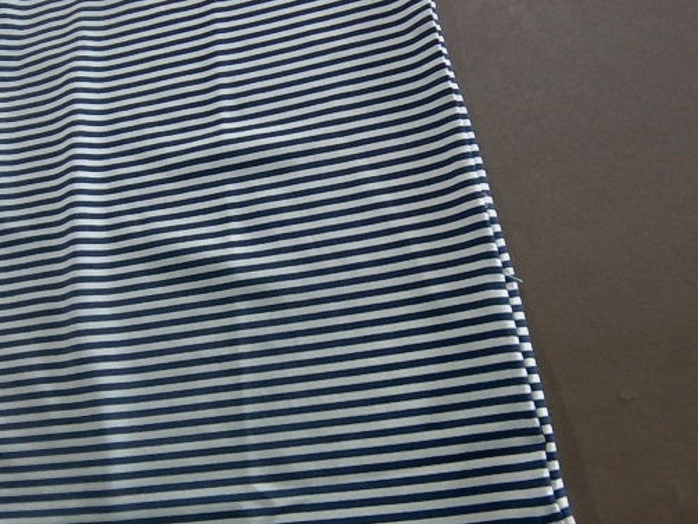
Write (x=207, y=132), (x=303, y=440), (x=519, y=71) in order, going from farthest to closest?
1. (x=207, y=132)
2. (x=519, y=71)
3. (x=303, y=440)

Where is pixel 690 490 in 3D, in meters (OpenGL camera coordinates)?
(0.122, -0.082, -0.228)

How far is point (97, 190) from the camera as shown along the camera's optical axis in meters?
0.313

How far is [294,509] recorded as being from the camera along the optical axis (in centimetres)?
25.5

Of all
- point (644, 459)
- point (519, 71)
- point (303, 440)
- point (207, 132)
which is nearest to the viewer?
point (644, 459)

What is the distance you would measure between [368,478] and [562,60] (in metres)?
0.196

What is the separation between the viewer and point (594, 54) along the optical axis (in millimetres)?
278

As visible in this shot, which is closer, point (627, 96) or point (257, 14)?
point (627, 96)

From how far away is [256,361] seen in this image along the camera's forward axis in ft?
0.899

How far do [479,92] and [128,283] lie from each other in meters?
0.182

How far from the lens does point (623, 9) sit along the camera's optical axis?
0.280 metres

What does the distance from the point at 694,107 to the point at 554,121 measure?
2.20 inches

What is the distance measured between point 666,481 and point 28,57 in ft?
1.192

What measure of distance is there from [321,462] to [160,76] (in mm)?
203

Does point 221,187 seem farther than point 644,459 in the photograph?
Yes

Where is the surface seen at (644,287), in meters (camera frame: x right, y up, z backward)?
(0.115, -0.010, -0.249)

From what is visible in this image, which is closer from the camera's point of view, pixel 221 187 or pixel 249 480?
pixel 249 480

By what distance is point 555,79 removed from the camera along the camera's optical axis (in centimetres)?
27.9

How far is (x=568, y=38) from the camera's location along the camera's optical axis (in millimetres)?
282

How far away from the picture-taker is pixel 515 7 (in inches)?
11.48

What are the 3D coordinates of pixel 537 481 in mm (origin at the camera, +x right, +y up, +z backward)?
(69, -80, -233)

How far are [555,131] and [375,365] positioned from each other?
126 millimetres

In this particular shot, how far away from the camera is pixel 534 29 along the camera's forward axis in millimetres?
287
